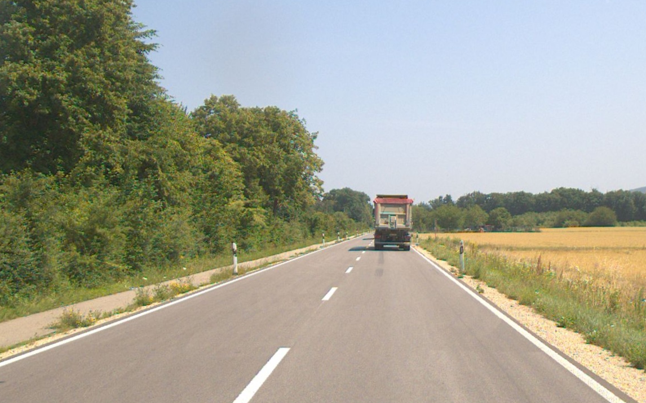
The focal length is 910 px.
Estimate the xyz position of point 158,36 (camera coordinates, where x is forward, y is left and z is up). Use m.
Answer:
(47.07, 8.25, 7.95)

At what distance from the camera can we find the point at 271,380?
30.3 feet

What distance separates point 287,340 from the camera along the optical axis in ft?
41.0

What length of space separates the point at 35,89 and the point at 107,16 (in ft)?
12.3

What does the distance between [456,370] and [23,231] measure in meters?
16.5

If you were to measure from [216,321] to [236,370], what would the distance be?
577cm

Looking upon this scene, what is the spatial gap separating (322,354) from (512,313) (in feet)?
22.5

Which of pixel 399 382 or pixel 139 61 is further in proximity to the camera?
pixel 139 61

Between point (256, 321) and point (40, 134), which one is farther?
point (40, 134)

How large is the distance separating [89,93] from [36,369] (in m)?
26.2

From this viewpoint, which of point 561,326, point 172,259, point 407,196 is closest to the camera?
point 561,326

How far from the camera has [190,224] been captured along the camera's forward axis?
4145 centimetres

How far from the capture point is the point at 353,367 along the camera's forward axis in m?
10.1

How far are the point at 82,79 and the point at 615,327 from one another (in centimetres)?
2508

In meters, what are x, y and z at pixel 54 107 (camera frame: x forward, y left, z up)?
(33.78, 9.62, 3.21)

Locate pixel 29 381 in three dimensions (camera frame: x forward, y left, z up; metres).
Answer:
(9.95, 3.12, -1.83)

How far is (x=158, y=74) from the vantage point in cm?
4633

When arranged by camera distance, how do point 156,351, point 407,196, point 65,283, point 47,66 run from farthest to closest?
point 407,196
point 47,66
point 65,283
point 156,351

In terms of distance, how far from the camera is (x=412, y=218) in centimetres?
6038

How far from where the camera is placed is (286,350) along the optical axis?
1145 centimetres

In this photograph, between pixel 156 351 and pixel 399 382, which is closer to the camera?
pixel 399 382

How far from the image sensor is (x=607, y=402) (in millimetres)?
8012

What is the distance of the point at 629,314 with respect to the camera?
15.8 m
